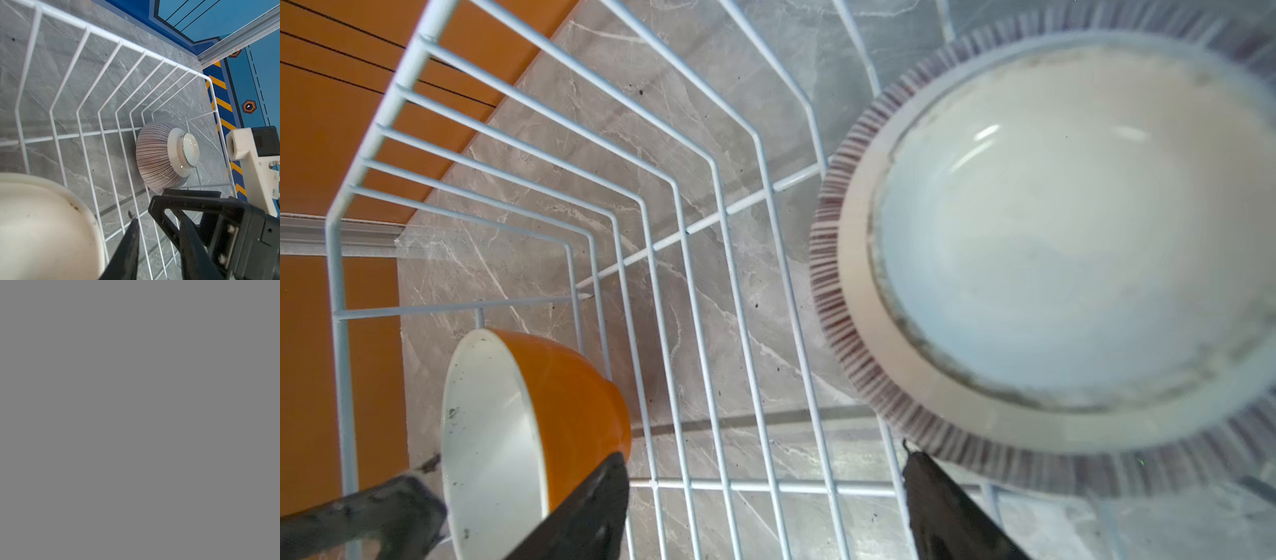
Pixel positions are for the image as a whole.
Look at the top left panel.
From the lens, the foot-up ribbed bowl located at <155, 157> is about 21.0 cm away.
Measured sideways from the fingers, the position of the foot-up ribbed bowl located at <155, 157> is 0.5 cm left.
